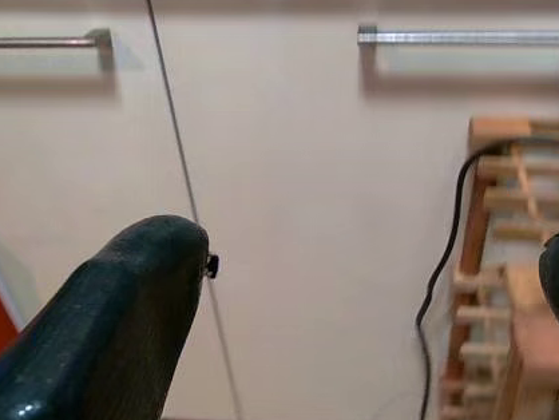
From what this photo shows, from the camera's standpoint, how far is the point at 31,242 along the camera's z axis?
2.419 feet

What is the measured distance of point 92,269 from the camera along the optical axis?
77 millimetres

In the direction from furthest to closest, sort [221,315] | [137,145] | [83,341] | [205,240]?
[221,315], [137,145], [205,240], [83,341]

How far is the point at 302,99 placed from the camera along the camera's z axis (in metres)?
0.52

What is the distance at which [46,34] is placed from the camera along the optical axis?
1.799ft

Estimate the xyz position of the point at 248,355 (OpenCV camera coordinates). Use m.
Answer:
(-0.044, 0.205, 0.780)

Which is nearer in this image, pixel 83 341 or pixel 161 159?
pixel 83 341

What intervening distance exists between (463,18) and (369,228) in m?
0.25

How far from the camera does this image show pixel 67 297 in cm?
7.2

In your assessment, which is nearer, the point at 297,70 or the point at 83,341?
the point at 83,341

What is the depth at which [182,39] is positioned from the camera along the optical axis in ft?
1.70

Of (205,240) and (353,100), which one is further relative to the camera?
(353,100)

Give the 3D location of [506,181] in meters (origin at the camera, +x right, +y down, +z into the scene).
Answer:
(0.207, -0.026, 0.474)

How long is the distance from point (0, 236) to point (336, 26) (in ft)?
1.73

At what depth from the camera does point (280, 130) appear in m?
0.55

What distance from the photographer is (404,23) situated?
17.94 inches

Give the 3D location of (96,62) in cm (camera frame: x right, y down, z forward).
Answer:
(-18.2, -14.8, 55.3)

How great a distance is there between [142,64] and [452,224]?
0.36 m

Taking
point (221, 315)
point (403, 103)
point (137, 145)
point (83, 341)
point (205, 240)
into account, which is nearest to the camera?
point (83, 341)

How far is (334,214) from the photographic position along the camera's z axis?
594 mm

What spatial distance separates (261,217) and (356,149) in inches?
5.69

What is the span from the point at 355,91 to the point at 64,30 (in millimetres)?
290

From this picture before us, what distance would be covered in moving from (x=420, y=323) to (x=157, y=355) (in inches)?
24.50
